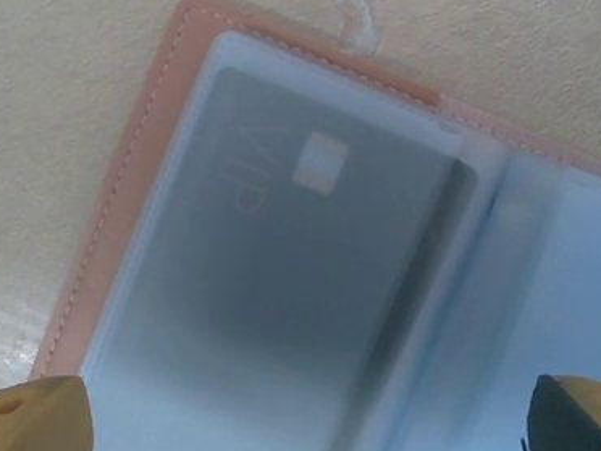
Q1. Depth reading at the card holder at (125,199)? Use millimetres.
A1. Close to 140 mm.

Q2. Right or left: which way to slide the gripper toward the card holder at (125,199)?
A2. Left, that's it.

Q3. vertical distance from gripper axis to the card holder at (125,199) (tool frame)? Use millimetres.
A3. Jog 5 mm up.

